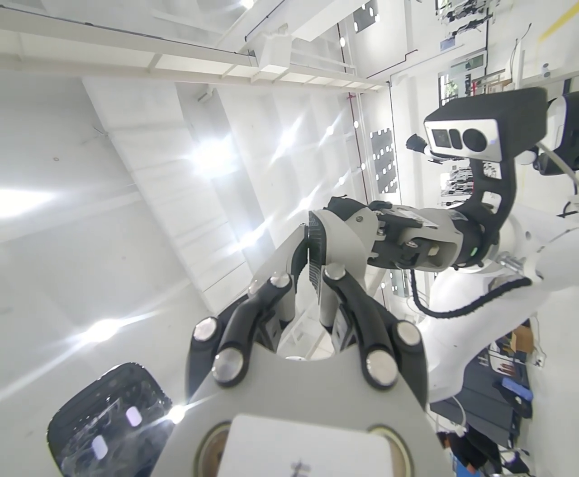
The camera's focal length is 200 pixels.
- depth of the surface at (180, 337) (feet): 13
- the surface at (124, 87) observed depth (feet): 11
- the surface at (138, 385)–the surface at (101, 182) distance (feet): 14
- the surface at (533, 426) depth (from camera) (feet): 10
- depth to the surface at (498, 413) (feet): 12
